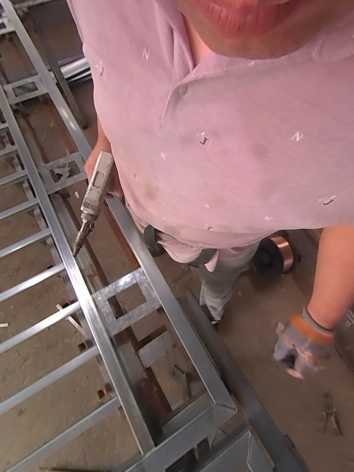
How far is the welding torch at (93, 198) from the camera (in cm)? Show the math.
Edge pixels: (110, 153), (73, 256)
Real size: about 22.9 cm
Apparent size = sqrt((110 - 73)^2 + (256 - 153)^2) = 109 px
Focal length: about 200 px
Distance = focal length * real size / apparent size = 200 * 22.9 / 109 = 42.0 cm
